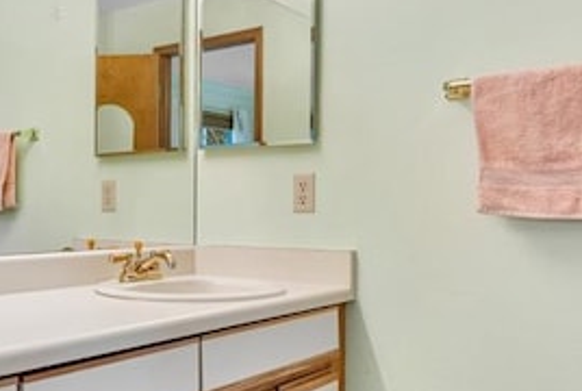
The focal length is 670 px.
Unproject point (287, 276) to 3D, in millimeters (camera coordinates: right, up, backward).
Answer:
(-21, -247, -2079)

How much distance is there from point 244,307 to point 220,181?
2.59 feet

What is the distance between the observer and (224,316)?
1.42 meters

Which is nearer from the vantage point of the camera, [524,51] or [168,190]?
[524,51]

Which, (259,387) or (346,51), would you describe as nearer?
(259,387)

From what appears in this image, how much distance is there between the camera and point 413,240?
1929mm

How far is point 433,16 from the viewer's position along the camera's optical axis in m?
1.93

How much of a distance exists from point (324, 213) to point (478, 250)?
43 centimetres

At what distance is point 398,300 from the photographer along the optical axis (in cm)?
195

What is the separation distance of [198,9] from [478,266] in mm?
1205

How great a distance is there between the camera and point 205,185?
2242mm

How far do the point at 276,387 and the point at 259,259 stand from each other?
54cm

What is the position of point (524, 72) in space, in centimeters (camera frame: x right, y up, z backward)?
(52, 29, -175)

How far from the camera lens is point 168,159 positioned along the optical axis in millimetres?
2192

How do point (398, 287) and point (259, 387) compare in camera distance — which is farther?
point (398, 287)

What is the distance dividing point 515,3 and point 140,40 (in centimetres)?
106

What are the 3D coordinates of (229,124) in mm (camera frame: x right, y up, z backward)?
(-209, 229, -2200)

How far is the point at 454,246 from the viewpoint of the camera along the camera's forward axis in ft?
6.18

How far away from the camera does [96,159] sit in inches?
78.0

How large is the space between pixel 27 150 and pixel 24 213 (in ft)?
0.56

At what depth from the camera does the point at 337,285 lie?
1979 mm
